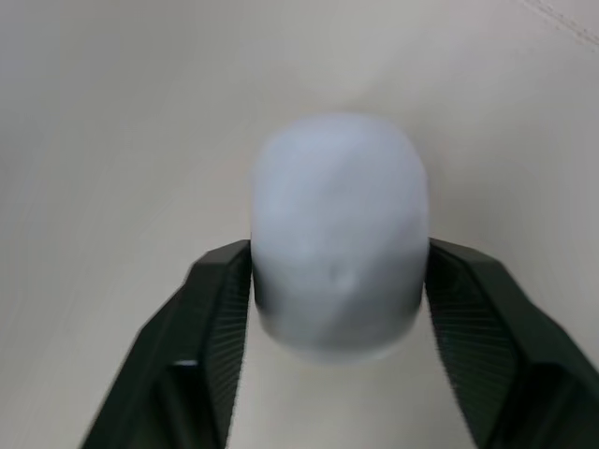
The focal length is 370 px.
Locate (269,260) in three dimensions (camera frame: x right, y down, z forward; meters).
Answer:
(-0.007, 0.008, 0.083)

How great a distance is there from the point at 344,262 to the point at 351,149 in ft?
0.082

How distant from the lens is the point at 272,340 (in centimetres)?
8.9

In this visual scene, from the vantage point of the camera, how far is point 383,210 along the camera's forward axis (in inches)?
3.01

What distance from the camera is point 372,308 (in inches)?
3.06

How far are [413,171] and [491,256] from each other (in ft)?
0.082

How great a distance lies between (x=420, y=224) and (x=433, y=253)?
0.012 meters

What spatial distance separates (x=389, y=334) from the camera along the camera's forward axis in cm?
8.0

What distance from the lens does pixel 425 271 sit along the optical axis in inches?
3.25

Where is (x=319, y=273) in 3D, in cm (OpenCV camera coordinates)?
(0.4, 1.0, 7.8)

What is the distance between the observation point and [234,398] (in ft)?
0.230

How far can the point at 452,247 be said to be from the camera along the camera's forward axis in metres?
0.085

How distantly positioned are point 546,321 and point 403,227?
30 mm

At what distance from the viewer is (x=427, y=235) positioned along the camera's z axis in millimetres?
81

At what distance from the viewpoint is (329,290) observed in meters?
0.077

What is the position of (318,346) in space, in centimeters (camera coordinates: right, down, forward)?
(0.4, 2.7, 8.1)

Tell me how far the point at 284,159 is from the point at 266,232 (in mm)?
17
